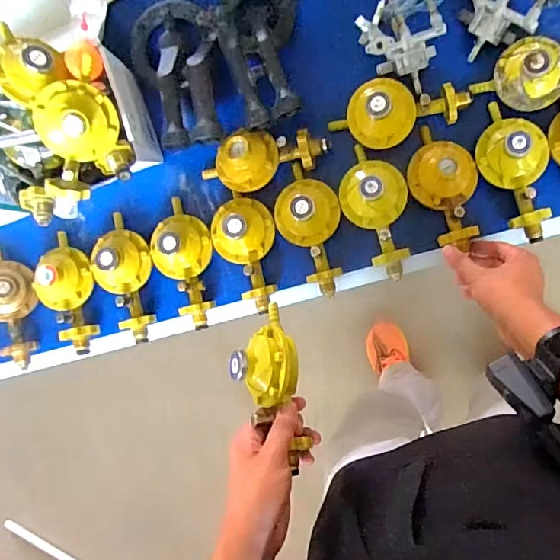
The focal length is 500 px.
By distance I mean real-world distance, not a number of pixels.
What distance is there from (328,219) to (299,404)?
23.7 centimetres

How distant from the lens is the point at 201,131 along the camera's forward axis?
63.7cm

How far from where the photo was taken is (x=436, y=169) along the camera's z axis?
1.910 ft

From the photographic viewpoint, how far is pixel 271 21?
2.178 ft

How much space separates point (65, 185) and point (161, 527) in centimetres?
140.9

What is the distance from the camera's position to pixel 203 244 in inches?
26.14

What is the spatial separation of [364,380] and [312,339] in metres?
0.189

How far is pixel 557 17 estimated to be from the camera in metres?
0.609

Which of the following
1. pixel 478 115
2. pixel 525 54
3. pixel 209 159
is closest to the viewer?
pixel 525 54

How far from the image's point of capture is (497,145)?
0.567 metres

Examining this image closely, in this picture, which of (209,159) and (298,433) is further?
(209,159)

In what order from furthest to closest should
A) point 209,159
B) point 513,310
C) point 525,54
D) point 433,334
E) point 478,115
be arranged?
1. point 433,334
2. point 209,159
3. point 478,115
4. point 525,54
5. point 513,310

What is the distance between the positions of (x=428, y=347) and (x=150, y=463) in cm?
102.3

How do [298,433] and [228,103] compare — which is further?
[228,103]

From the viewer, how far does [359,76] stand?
652mm

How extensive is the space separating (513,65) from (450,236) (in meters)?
0.213

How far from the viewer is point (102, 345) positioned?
720mm

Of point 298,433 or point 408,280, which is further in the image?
point 408,280

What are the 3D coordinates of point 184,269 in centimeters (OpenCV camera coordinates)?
(-11.9, -1.4, 66.8)

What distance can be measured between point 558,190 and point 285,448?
0.450m

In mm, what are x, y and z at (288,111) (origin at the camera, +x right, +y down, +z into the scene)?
(15, -211, 628)

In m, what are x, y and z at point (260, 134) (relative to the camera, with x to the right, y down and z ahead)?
(-0.019, -0.184, 0.637)

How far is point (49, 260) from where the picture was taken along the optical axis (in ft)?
2.286
